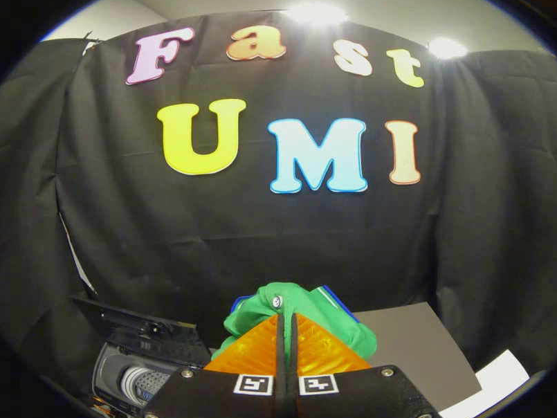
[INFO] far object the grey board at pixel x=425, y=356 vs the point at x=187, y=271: The point at x=187, y=271
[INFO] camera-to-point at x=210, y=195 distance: 81.2 cm
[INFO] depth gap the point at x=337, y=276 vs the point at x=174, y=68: 27.8 cm
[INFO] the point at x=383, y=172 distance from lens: 81.3 cm
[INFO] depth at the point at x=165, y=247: 80.5 cm
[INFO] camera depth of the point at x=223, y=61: 66.9 cm
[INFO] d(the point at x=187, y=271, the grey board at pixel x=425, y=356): 86.9 cm
